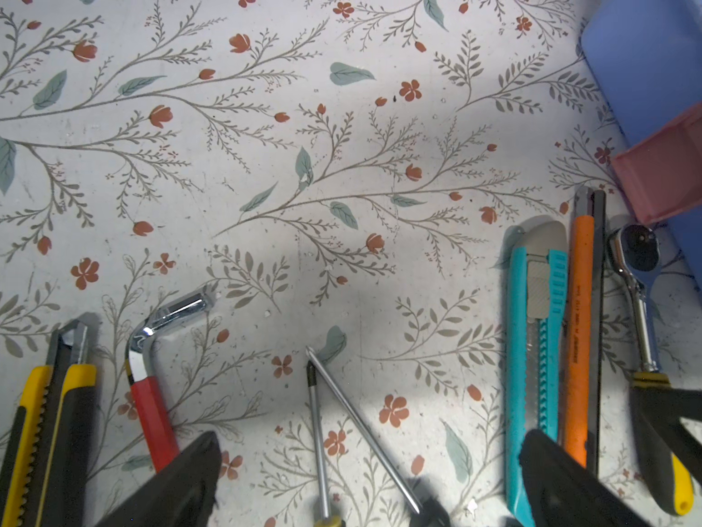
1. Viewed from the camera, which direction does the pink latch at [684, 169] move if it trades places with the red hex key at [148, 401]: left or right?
left
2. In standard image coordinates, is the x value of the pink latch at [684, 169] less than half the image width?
no
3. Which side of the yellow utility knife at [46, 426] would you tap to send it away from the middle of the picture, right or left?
right
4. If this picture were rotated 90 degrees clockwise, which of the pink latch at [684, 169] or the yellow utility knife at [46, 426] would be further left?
the yellow utility knife
